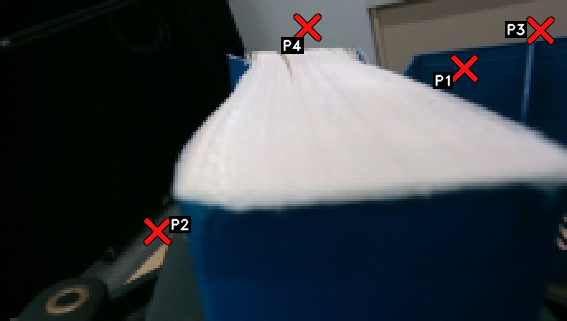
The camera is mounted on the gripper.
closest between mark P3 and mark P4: Mark P3.
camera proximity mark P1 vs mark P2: Mark P1.
